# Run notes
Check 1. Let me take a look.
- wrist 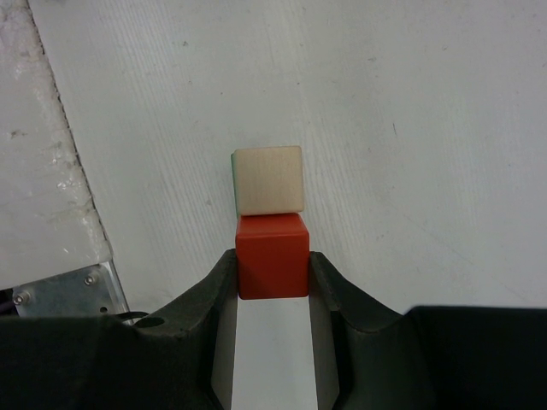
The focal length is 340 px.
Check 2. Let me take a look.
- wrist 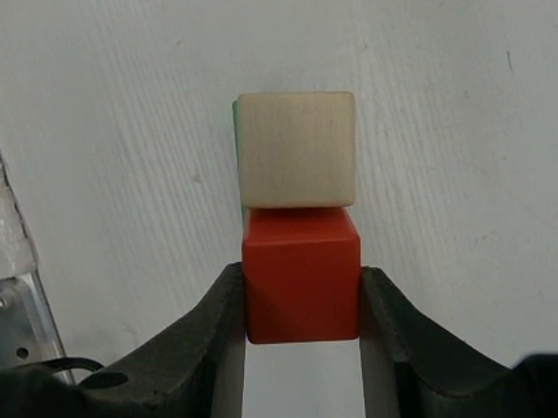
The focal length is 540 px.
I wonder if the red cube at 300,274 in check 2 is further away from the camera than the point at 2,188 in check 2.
No.
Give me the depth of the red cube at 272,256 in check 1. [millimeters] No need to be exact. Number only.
133
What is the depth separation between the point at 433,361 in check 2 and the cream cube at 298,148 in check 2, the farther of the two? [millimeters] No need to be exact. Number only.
59
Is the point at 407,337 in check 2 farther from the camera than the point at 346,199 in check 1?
No.
